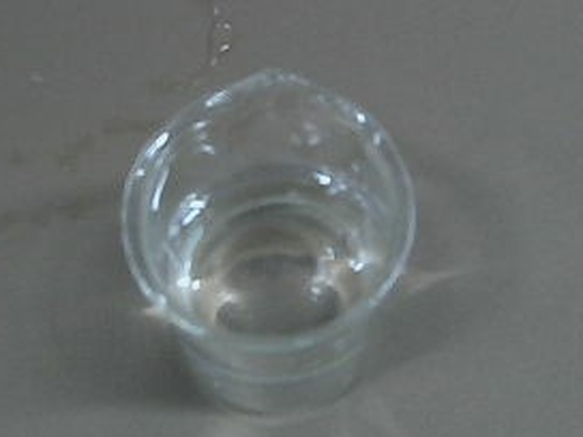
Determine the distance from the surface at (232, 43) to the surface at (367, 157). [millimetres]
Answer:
Close to 46 millimetres.
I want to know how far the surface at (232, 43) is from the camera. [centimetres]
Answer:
Its depth is about 25.1 centimetres.
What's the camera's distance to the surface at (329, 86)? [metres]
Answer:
Close to 0.246 metres.
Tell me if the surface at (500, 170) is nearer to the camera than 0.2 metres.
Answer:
no
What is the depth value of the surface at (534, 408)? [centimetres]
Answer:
Close to 21.6 centimetres.
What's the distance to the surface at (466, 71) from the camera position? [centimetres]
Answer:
Estimated at 24.6 centimetres.
